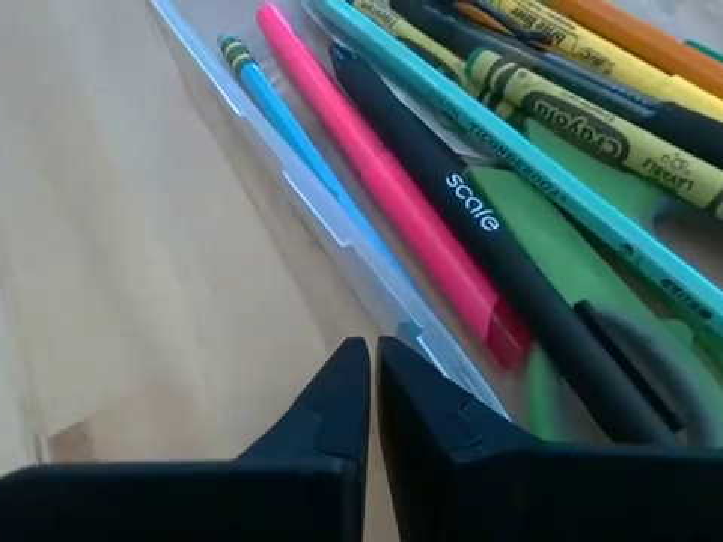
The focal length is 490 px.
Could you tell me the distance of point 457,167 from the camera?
0.138m

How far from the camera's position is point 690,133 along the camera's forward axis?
135 millimetres

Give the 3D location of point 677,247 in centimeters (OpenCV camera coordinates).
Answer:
(8.1, -0.6, 13.4)

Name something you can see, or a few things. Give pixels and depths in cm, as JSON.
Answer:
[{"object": "black pen", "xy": [481, 228], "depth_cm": 13.0}, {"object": "pink pen", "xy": [381, 158], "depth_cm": 14.4}]

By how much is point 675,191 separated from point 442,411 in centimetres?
10.1

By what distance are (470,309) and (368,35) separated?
3.78 inches

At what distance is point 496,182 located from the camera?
0.449 ft

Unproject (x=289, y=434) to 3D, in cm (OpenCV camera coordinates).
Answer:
(-0.9, 2.1, 6.3)

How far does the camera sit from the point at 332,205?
0.465 feet

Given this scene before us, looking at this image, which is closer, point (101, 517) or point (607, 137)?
point (101, 517)

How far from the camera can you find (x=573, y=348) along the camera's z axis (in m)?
0.116

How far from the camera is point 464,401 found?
75mm

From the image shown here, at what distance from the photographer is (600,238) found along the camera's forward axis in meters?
0.131

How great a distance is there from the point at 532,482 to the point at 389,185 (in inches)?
4.24

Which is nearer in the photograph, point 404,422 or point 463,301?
point 404,422

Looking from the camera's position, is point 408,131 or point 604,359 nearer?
point 604,359

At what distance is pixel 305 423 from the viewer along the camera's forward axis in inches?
2.61

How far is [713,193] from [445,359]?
0.078m
